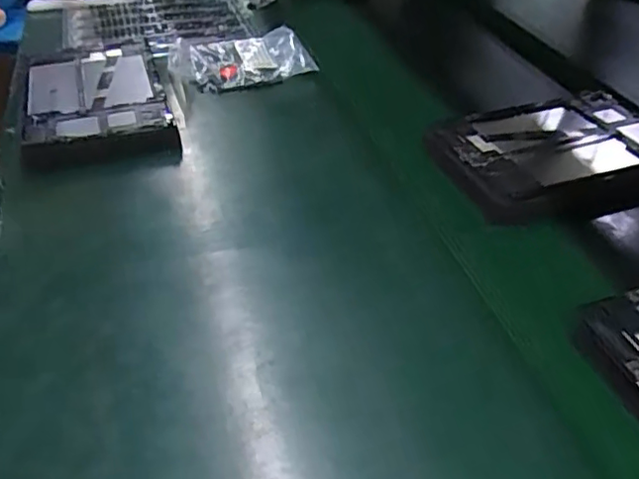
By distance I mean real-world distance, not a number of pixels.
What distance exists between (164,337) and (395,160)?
0.279 meters

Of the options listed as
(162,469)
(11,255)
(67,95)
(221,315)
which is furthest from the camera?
(67,95)

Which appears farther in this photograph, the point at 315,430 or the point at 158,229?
the point at 158,229

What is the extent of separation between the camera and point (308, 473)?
0.357m

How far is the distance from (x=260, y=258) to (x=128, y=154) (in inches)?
8.25

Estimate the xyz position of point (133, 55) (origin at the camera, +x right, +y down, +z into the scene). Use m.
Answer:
(-0.228, -0.225, 0.727)

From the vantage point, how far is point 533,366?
42.4 cm

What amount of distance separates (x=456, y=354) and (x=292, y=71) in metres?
0.442

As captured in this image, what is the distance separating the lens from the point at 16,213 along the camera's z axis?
0.534m

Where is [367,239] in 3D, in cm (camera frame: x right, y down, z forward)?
(4.1, 0.0, 51.5)

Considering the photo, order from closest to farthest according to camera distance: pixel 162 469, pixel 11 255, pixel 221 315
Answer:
1. pixel 162 469
2. pixel 221 315
3. pixel 11 255

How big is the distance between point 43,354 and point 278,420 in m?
0.175

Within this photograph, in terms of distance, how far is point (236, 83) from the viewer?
0.717 meters

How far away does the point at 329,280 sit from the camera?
0.486 m

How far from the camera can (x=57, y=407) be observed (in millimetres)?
386

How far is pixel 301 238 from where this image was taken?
0.518 m

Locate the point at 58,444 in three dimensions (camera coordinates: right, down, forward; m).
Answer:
(-0.160, 0.127, 0.367)

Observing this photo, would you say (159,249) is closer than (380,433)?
No

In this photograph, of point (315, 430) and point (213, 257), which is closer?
point (315, 430)

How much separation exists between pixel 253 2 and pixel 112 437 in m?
0.727

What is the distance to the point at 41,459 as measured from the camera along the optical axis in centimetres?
35.9

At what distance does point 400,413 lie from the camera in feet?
1.278

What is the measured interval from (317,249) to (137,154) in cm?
23.5
